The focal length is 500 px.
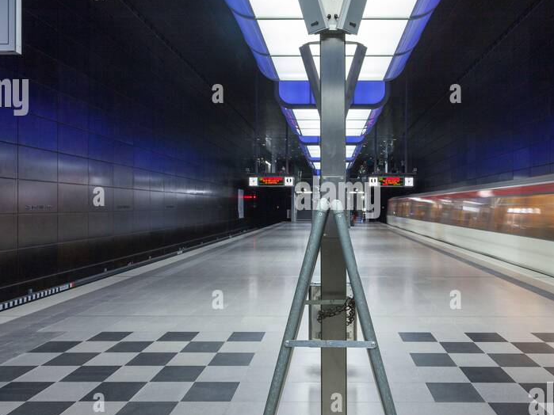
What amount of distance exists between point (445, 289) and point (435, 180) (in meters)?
14.8

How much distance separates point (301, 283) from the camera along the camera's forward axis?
4.79ft

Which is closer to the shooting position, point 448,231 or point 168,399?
point 168,399

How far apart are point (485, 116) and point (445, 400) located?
518 inches

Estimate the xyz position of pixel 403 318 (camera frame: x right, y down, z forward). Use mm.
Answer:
(1538, 1352, 5794)

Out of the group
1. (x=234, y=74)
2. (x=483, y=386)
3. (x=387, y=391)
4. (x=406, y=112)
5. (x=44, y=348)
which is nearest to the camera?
(x=387, y=391)

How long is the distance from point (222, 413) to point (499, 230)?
10.5 metres

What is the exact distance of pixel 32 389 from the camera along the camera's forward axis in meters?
3.91

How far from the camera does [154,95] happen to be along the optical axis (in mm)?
12648

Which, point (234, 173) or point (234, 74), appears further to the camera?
point (234, 173)

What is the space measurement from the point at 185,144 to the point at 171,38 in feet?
10.9

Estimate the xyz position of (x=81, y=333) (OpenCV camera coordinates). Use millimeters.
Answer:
(-2073, 1370, 5590)

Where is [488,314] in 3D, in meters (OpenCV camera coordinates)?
(2.66, 1.35, 5.88)

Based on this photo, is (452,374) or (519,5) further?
(519,5)

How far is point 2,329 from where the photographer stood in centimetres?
583

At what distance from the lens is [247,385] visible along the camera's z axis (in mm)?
3781

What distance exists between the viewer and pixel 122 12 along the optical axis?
1060 centimetres

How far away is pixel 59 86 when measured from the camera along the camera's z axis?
28.0ft

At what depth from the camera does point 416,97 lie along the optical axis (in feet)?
60.9

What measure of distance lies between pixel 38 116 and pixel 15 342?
3933mm

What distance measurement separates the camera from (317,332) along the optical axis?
1.75 m

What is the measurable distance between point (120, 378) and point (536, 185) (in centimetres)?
880

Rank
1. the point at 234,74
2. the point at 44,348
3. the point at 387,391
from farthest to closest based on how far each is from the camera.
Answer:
the point at 234,74 > the point at 44,348 > the point at 387,391
